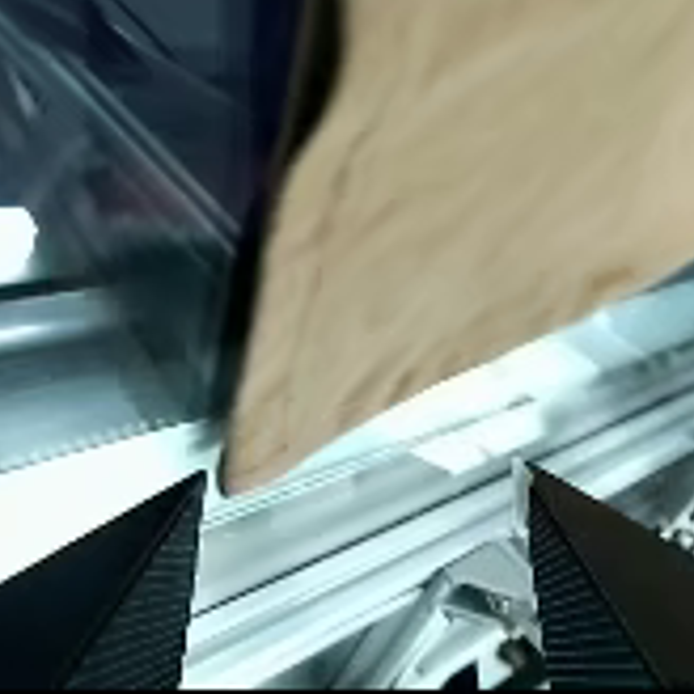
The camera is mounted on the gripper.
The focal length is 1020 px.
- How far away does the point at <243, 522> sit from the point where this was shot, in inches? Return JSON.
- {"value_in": 11}
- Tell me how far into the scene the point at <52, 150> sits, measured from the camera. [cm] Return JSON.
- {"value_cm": 15}
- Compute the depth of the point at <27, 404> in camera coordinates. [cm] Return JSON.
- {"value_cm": 19}
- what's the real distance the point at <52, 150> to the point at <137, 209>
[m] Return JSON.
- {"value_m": 0.02}
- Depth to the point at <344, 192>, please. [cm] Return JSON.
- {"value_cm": 20}
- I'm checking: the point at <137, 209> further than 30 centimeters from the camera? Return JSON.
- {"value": false}
